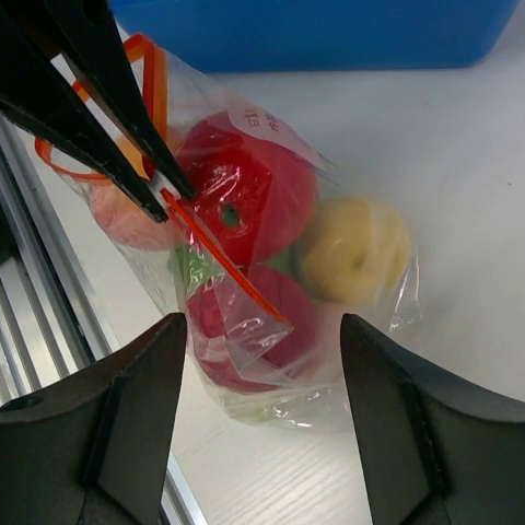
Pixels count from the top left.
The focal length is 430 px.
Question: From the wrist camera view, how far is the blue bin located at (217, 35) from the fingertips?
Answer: About 324 millimeters from the blue bin.

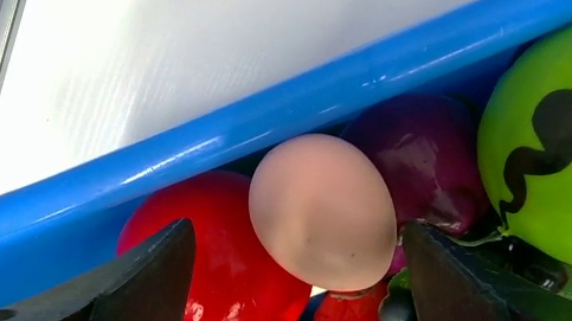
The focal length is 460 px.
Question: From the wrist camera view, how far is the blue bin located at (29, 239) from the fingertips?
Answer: About 103 millimeters from the blue bin.

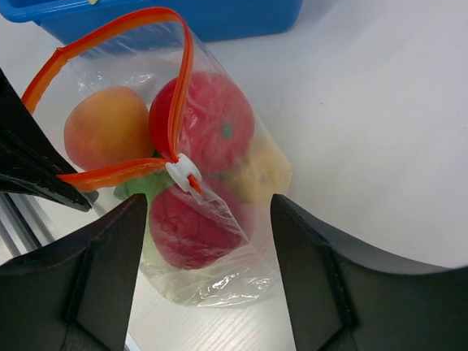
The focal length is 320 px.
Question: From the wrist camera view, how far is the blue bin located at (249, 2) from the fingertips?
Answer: About 301 millimeters from the blue bin.

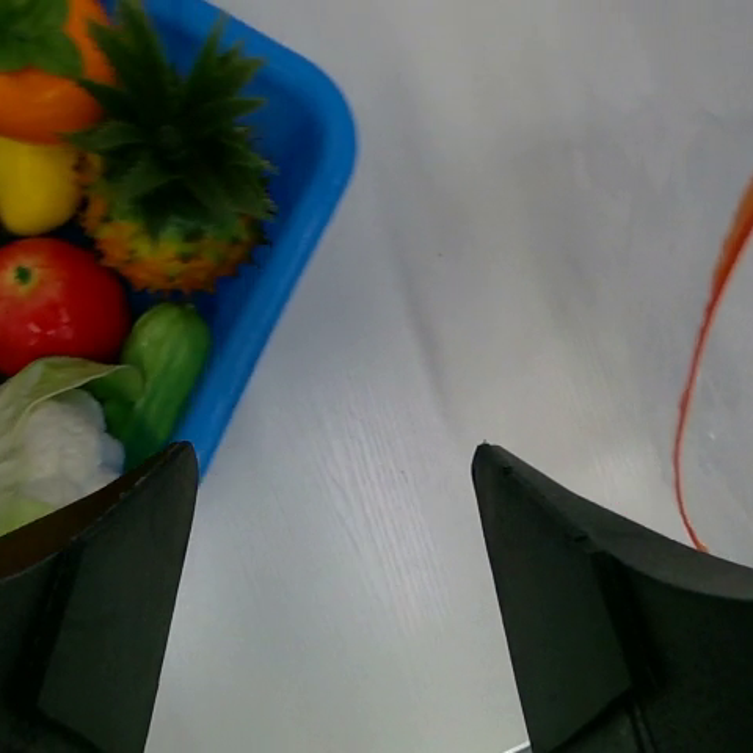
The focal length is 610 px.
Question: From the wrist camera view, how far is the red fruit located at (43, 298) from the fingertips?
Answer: About 226 millimeters from the red fruit located at (43, 298).

